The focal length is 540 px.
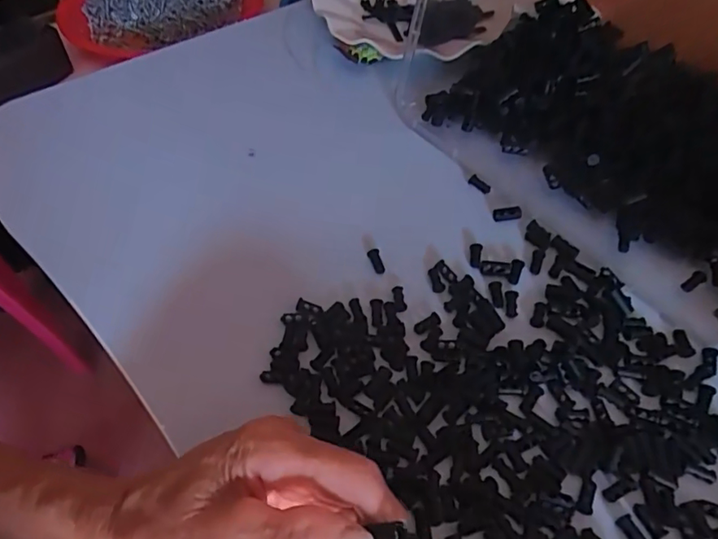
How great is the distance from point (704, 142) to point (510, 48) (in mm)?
154

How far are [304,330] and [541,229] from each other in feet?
0.58

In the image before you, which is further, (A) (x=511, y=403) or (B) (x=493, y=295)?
(B) (x=493, y=295)

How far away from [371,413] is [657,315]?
0.628 feet

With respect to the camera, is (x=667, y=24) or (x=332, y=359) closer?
(x=332, y=359)

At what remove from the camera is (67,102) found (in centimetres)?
45.2

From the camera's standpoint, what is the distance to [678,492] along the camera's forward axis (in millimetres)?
280

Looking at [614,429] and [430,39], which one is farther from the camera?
[430,39]

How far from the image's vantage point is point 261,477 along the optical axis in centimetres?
21.1

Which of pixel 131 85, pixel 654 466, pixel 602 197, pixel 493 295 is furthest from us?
pixel 131 85

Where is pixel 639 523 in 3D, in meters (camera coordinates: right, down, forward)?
(0.135, 0.122, 0.271)

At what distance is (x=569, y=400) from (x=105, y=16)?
25.45 inches

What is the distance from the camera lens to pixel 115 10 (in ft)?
2.03

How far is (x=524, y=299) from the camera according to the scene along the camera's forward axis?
0.34m

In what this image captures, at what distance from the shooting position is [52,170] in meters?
0.45

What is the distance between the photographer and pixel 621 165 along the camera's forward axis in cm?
38.6

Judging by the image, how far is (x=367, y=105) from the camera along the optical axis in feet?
1.49

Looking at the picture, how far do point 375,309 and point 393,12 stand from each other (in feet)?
1.07

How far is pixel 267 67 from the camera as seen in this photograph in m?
0.49

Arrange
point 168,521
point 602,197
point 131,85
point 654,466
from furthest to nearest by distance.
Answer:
point 131,85 > point 602,197 > point 654,466 > point 168,521

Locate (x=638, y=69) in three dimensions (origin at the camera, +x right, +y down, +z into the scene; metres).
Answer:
(0.203, -0.146, 0.400)

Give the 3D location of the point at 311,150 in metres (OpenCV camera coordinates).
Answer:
(-0.044, -0.109, 0.485)

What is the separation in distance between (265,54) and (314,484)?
405 millimetres
